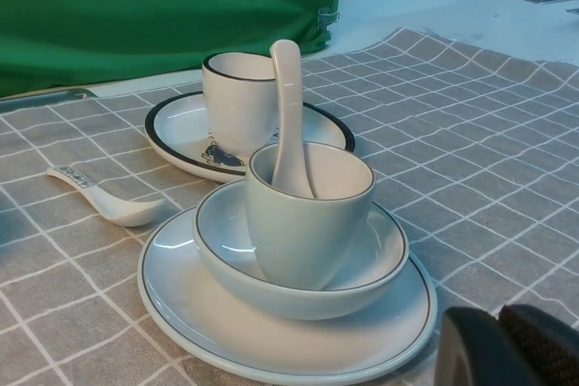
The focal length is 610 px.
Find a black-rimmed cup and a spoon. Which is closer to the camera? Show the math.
Black-rimmed cup: pixel (241, 97), depth: about 49.2 cm
Spoon: pixel (130, 214), depth: about 42.9 cm
Comparison: 42.9 < 49.2
Closer to the camera: spoon
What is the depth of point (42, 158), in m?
0.511
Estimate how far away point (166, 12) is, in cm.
69.4
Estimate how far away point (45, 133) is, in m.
0.547
